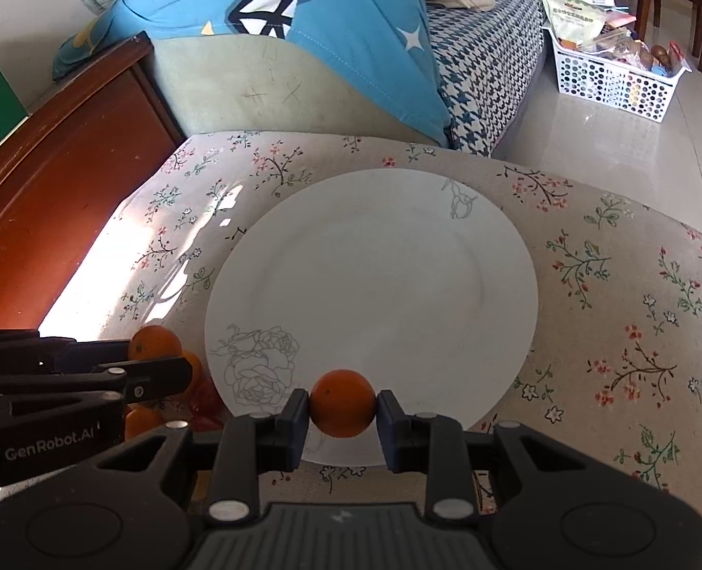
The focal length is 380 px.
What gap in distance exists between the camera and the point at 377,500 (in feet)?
0.547

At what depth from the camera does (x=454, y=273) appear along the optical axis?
0.224 m

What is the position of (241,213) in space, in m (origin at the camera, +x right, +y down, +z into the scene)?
(-0.092, -0.061, 0.312)

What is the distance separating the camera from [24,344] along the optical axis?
135mm

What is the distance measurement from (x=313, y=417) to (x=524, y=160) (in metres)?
0.847

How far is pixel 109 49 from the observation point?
12.52 inches

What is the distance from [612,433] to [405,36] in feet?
0.967

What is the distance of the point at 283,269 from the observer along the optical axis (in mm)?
258

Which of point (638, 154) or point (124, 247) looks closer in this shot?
point (124, 247)

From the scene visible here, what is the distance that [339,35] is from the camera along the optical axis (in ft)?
0.807

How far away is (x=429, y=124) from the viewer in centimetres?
30.6

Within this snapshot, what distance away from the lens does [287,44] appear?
0.895ft

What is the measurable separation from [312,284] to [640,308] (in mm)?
213

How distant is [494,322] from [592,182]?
0.732 metres

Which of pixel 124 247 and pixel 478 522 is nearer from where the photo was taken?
pixel 478 522

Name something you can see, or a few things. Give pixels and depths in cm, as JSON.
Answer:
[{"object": "white plate", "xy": [371, 272], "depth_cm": 24.1}]

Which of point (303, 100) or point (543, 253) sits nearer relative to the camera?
point (543, 253)

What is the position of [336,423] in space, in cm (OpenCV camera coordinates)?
(-0.5, 5.0, 13.0)
